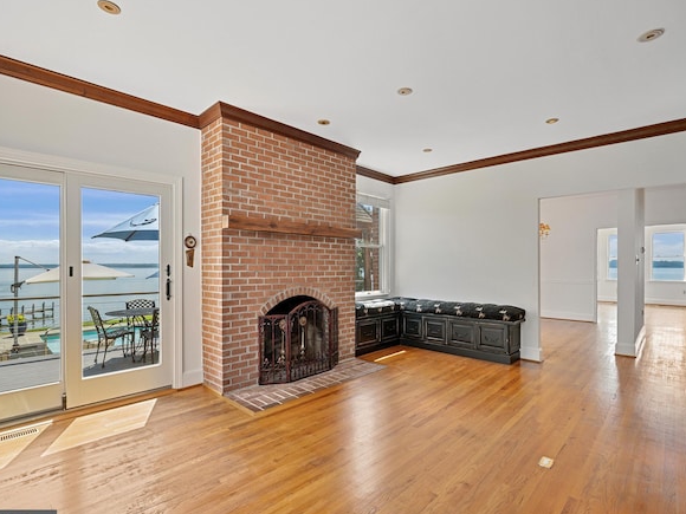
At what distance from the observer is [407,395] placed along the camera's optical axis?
3475mm

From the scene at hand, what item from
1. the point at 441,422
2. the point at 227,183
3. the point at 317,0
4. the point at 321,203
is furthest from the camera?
the point at 321,203

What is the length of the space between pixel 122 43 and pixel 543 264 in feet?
29.2

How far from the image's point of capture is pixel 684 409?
10.3 feet

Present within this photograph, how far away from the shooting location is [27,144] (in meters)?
2.78

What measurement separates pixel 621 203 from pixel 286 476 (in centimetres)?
562

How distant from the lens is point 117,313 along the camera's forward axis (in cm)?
329

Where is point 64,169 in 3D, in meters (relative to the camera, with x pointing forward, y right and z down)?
(2.95, -2.26, -0.71)

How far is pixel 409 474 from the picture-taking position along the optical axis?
221 centimetres

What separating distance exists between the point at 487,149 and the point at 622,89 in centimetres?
174

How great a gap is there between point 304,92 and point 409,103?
0.98 m

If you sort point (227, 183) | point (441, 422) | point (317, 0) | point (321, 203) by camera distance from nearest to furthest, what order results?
1. point (317, 0)
2. point (441, 422)
3. point (227, 183)
4. point (321, 203)

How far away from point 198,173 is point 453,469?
3.41m

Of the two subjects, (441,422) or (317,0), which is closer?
(317,0)

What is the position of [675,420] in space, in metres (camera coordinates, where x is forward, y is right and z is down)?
(2.93, 2.68, 1.31)

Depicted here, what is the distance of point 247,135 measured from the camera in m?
3.62

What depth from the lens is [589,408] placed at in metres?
3.19

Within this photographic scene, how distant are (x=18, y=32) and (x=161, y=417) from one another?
9.47 feet

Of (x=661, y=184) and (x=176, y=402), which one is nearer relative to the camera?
(x=176, y=402)

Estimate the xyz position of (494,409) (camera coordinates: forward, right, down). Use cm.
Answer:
(317, 132, 133)

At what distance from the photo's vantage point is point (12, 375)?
2801 millimetres

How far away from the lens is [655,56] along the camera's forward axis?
8.51 feet

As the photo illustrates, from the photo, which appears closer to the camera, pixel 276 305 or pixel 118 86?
pixel 118 86
